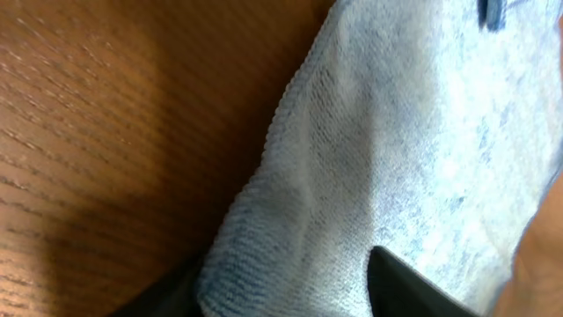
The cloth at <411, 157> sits 0.090 meters from the gripper's fingertips.
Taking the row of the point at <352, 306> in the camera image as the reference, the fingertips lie above it.
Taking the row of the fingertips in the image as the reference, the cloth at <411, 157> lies above it.
